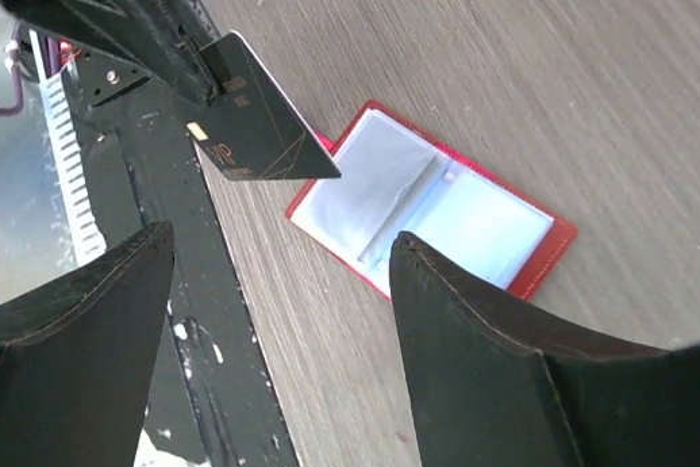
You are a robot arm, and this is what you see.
1. How far is the red cover at <561, 234> beyond where the jaws currently end, along the gripper axis?
A. 6.7 inches
B. 3.6 inches
C. 24.1 inches
D. 12.7 inches
B.
2. Project the fingertip-to-grey credit card at <254, 136> vector onto the approach axis: how long is it?
A. 1.5 inches
B. 1.1 inches
A.
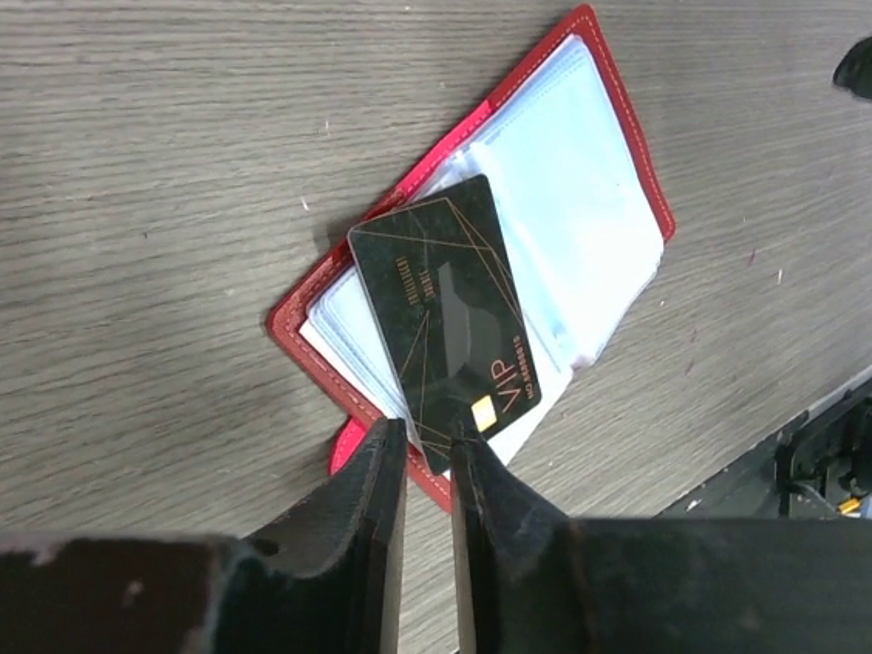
3. How far is the card holder at <574, 314> beyond where the jaws currently end, along the gripper axis?
A. 4.4 inches
B. 9.3 inches
C. 6.4 inches
D. 3.0 inches
D.
4. Project the fingertip-to-red cover at <286, 319> vector onto the approach axis: how long is it?
A. 1.4 inches
B. 2.0 inches
A.
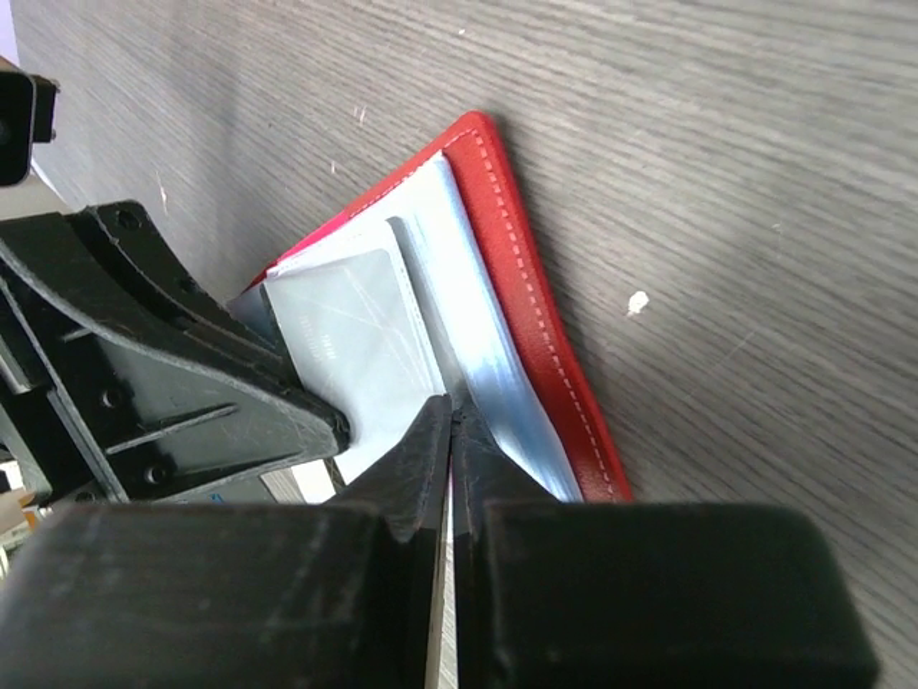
5. How far is the red cover at <469, 144> beyond where the jaws currently end, along the gripper axis?
A. 2.8 inches
B. 1.5 inches
B.
